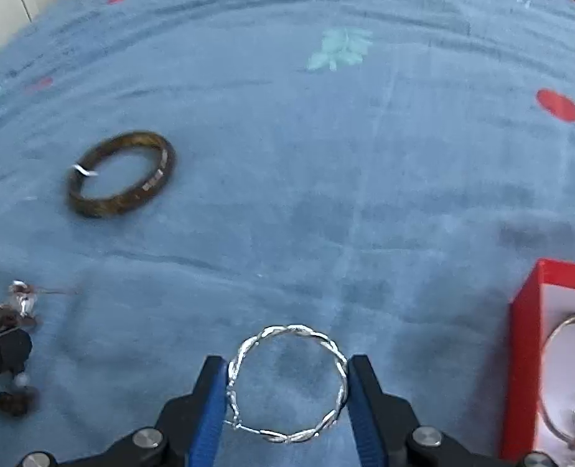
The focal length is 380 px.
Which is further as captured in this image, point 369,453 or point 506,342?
point 506,342

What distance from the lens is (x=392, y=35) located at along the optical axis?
33.7 centimetres

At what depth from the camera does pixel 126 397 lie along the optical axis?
0.469ft

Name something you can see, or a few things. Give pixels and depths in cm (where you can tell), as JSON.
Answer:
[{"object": "blue bedspread", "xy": [355, 171], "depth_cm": 21.3}, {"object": "twisted silver bangle", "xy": [288, 387]}, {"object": "red box", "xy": [520, 345], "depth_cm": 13.1}]

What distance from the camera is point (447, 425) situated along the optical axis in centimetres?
12.5

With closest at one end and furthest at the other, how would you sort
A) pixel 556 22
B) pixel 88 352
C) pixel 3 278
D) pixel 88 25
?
pixel 88 352
pixel 3 278
pixel 556 22
pixel 88 25

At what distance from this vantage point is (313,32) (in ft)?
1.14

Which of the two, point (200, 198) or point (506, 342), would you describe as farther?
point (200, 198)

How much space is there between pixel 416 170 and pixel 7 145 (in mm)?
365

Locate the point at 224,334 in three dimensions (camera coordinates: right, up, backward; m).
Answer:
(-0.027, -0.043, -0.158)

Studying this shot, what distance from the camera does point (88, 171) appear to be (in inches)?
9.22

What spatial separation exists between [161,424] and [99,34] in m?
0.55

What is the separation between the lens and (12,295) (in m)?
0.18

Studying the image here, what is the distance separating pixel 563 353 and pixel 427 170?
0.13m

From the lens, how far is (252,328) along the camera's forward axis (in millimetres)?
159

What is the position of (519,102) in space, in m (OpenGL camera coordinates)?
(0.187, 0.110, -0.256)

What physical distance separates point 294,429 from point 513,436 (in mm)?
84

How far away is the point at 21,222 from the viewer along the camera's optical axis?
8.74 inches
